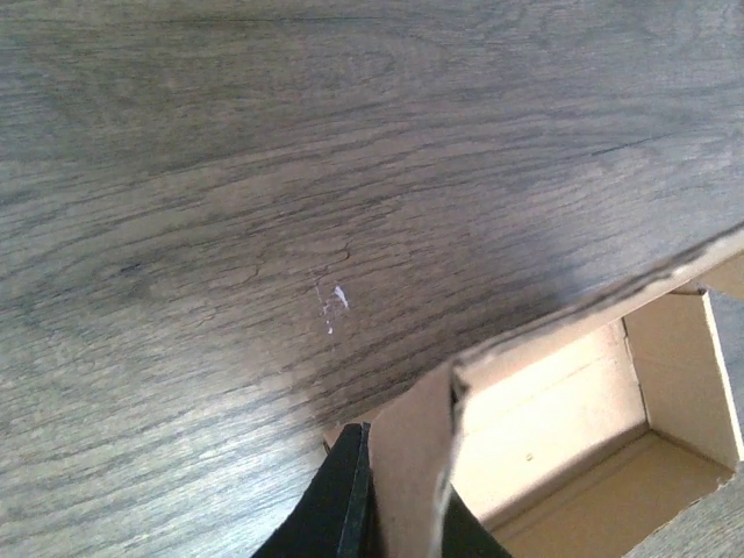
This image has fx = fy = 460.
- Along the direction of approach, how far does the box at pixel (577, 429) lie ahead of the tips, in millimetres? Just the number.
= 126
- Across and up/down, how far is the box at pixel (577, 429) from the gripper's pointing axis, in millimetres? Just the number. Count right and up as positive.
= [113, -111]
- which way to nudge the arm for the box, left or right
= right
